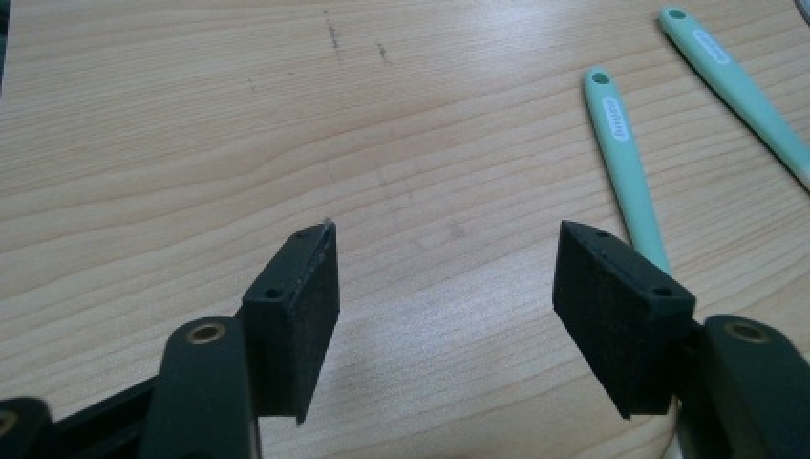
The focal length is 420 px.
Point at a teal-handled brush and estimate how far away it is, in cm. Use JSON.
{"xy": [713, 62], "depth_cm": 19.3}
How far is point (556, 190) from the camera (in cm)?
16.8
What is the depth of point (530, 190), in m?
0.168
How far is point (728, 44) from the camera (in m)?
0.211
